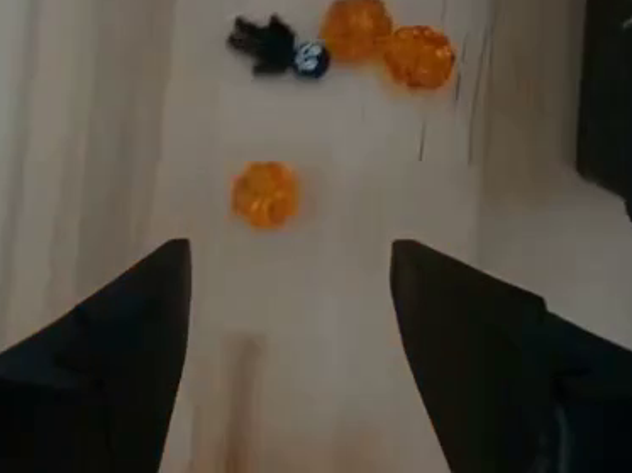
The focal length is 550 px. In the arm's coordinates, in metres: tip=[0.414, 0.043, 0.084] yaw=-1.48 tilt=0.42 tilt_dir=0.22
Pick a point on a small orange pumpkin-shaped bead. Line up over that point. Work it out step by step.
Small orange pumpkin-shaped bead: pixel (268, 183)
Where the gripper would land: (298, 244)
Offset right in the picture ≈ -0.009 m
Offset up in the picture ≈ 0.020 m
Picture right, in the arm's axes = (cos(yaw), sin(yaw)) = (cos(-1.48), sin(-1.48)) = (0.091, -0.996)
Picture up, in the arm's axes = (-sin(yaw), cos(yaw)) = (0.996, 0.091)
Move = offset right · picture right + offset up · picture up = -0.009 · (0.091, -0.996) + 0.020 · (0.996, 0.091) = (0.019, 0.011) m
Goal = tip + move = (0.414, 0.043) + (0.019, 0.011) = (0.433, 0.054) m
Distance to move = √(0.019² + 0.011²) = 0.022 m
Lined up already (within 0.02 m)? 0.022 ≥ 0.02, so no
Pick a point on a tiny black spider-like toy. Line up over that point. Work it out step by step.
Tiny black spider-like toy: pixel (268, 41)
Where the gripper would land: (298, 244)
Offset right in the picture ≈ -0.009 m
Offset up in the picture ≈ 0.068 m
Picture right, in the arm's axes = (cos(yaw), sin(yaw)) = (cos(-1.48), sin(-1.48)) = (0.091, -0.996)
Picture up, in the arm's axes = (-sin(yaw), cos(yaw)) = (0.996, 0.091)
Move = offset right · picture right + offset up · picture up = -0.009 · (0.091, -0.996) + 0.068 · (0.996, 0.091) = (0.067, 0.015) m
Goal = tip + move = (0.414, 0.043) + (0.067, 0.015) = (0.481, 0.058) m
Distance to move = √(0.067² + 0.015²) = 0.069 m
Lined up already (within 0.02 m)? 0.069 ≥ 0.02, so no
